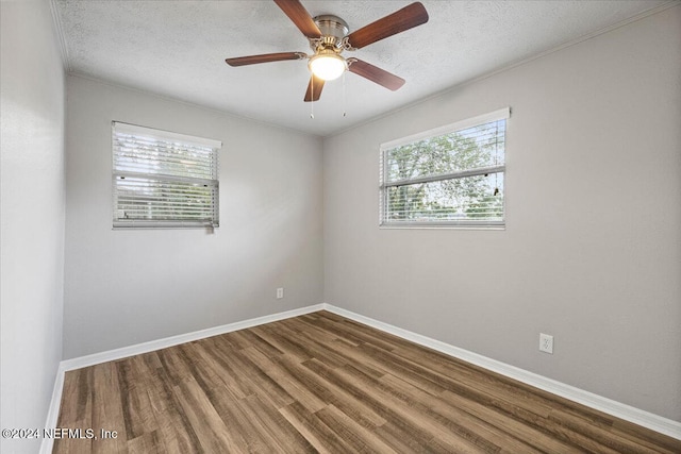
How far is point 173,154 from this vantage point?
3.06 metres

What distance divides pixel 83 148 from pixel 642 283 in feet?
14.1

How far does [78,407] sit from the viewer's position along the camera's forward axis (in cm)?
199

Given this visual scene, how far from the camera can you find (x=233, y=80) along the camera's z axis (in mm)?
2646

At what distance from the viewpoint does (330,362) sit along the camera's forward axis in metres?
2.66

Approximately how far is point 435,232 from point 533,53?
162cm

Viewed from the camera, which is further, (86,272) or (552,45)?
(86,272)

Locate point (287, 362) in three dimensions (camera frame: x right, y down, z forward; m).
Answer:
(-0.47, 1.21, 2.66)

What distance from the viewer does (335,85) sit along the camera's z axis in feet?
8.99

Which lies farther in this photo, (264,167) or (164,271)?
(264,167)

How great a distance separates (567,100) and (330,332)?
9.86 ft

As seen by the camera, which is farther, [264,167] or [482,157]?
[264,167]

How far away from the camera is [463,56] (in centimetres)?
228

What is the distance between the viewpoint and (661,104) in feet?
5.86

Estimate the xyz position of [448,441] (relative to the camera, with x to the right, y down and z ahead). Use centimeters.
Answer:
(61, 122, 169)

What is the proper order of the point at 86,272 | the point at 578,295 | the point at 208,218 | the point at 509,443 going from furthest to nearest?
the point at 208,218 → the point at 86,272 → the point at 578,295 → the point at 509,443

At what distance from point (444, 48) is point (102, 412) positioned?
342 cm

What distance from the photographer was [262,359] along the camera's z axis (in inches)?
106

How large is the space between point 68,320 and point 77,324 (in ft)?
0.24

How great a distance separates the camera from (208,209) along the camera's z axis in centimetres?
332

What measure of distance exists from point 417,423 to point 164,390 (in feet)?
5.94

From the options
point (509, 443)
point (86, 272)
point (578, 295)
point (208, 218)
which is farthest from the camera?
point (208, 218)

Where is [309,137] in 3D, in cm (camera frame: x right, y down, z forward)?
(-44, -126, 420)
